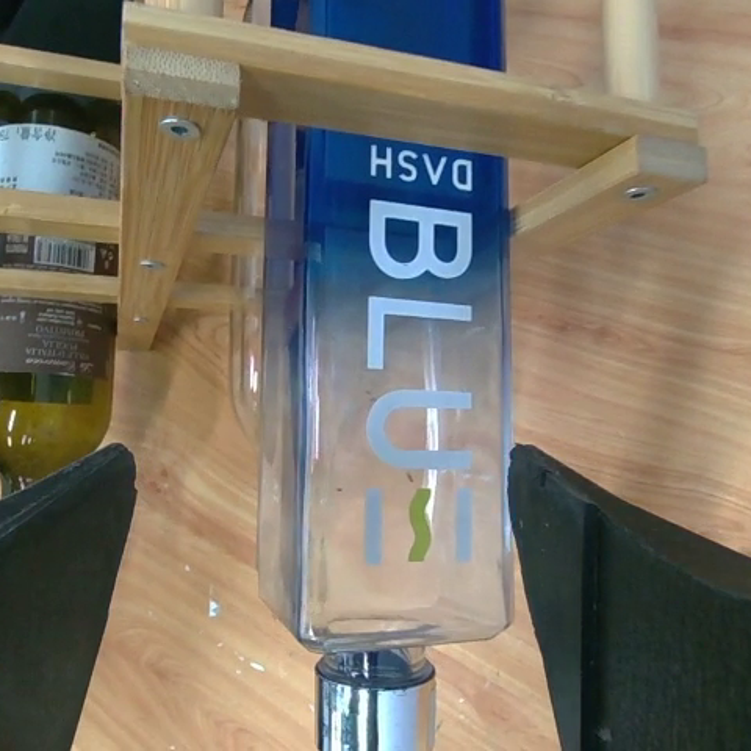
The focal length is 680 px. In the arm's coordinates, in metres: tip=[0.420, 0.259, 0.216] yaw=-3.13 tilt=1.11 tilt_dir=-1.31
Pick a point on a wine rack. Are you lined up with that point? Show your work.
Wine rack: at (218, 74)
Where the gripper would land if lowered vertically: (351, 463)
Offset right in the image ≈ 0.005 m (as if seen from straight overhead; perspective puts the point's pixel left of the landing spot)
Offset up in the image ≈ 0.064 m
Image right, in the arm's axes = (cos(yaw), sin(yaw)) = (cos(-3.13), sin(-3.13)) = (-1.000, -0.012)
Image up, in the arm's axes = (-sin(yaw), cos(yaw)) = (0.012, -1.000)
Move = offset right × image right + offset up × image up = 0.005 × (-1.000, -0.012) + 0.064 × (0.012, -1.000) = (-0.004, -0.064) m
Target = tip + move = (0.420, 0.259) + (-0.004, -0.064) = (0.416, 0.195) m
Distance to move = √((-0.004)² + (-0.064)²) = 0.064 m
Lined up (within 0.02 m)? 0.064 ≥ 0.02, so no
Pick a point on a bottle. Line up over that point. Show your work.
Bottle: at (38, 344)
Where the gripper would land if lowered vertically: (351, 463)
Offset right in the image ≈ -0.202 m
Offset up in the image ≈ 0.063 m
Image right, in the arm's axes = (cos(yaw), sin(yaw)) = (cos(-3.13), sin(-3.13)) = (-1.000, -0.012)
Image up, in the arm's axes = (-sin(yaw), cos(yaw)) = (0.012, -1.000)
Move = offset right × image right + offset up × image up = -0.202 × (-1.000, -0.012) + 0.063 × (0.012, -1.000) = (0.203, -0.061) m
Target = tip + move = (0.420, 0.259) + (0.203, -0.061) = (0.623, 0.198) m
Distance to move = √(0.203² + (-0.061)²) = 0.212 m
Lined up already (within 0.02 m)? 0.212 ≥ 0.02, so no
